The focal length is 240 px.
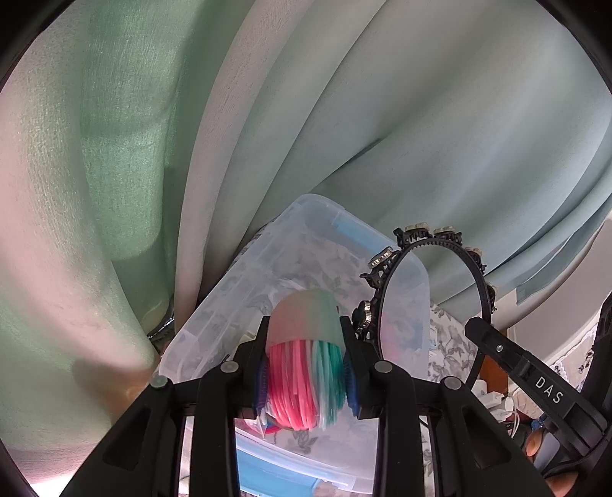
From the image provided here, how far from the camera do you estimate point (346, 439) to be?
263 mm

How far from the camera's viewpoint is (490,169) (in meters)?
0.271

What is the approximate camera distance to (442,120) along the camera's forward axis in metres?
0.250

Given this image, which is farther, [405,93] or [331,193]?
[331,193]

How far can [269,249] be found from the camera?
22.5 centimetres

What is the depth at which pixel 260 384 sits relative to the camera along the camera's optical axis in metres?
0.076

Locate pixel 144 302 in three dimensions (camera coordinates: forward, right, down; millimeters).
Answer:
(364, -309, 74)

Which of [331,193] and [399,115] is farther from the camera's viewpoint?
[331,193]

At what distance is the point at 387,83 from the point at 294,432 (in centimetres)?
49.5

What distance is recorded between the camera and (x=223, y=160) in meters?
0.200

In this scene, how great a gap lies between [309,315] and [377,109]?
0.329m

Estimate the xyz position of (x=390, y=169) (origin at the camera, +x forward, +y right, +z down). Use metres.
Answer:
(0.348, 0.137, -0.153)

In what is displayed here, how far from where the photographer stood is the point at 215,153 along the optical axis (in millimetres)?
188

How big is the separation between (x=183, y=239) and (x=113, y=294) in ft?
0.421

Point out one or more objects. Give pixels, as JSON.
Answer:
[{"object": "pink-and-green string roll", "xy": [303, 367]}]

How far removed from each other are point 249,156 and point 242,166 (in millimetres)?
18

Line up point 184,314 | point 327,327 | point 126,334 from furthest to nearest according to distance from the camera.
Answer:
point 184,314
point 126,334
point 327,327

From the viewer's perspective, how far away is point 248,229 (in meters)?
0.441
